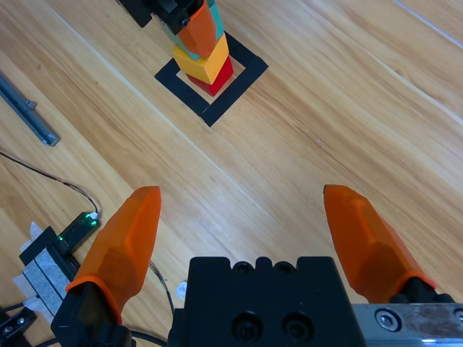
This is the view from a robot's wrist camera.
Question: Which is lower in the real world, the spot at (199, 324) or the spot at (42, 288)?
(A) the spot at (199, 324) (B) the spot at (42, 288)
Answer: B

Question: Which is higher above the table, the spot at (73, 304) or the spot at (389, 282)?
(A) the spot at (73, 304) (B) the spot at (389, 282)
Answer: A

